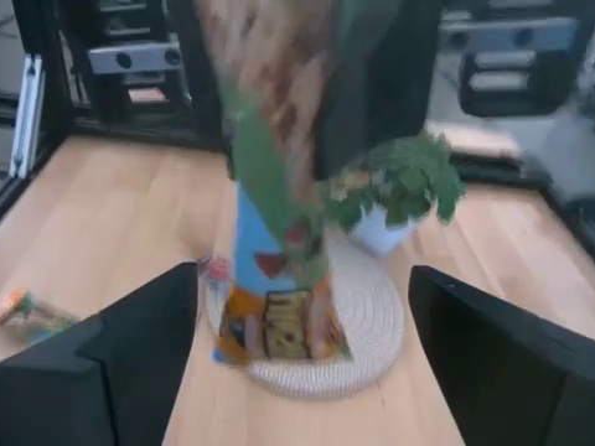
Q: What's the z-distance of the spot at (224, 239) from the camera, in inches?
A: Looking through the camera, the spot at (224, 239) is about 18in away.
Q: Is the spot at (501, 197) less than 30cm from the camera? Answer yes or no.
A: no
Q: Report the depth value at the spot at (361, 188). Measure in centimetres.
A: The distance from the camera to the spot at (361, 188) is 41cm.
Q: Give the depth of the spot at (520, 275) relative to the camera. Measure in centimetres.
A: Seen from the camera, the spot at (520, 275) lies at a depth of 50cm.
